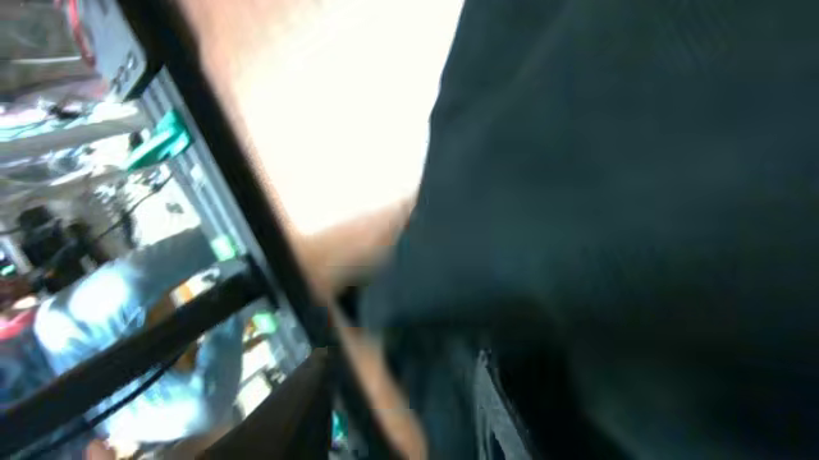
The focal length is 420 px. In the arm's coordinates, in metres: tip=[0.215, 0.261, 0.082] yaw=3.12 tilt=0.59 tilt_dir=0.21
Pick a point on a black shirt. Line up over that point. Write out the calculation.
Black shirt: pixel (640, 192)
Where the gripper would land: (538, 210)
Gap right in the picture ~ 0.031 m
Gap up in the picture ~ 0.030 m
Picture right, in the arm's axes = (cos(yaw), sin(yaw)) = (cos(3.12), sin(3.12)) = (-1.000, 0.022)
Picture up, in the arm's axes = (-sin(yaw), cos(yaw)) = (-0.022, -1.000)
Move = gap right * picture right + gap up * picture up = 0.031 * (-1.000, 0.022) + 0.030 * (-0.022, -1.000) = (-0.032, -0.029) m
Goal = tip + move = (0.215, 0.261) + (-0.032, -0.029) = (0.183, 0.232) m
Length of the move = sqrt((-0.032)**2 + (-0.029)**2) = 0.043 m
Lined up before the move (within 0.02 m)? 0.043 >= 0.02, so no
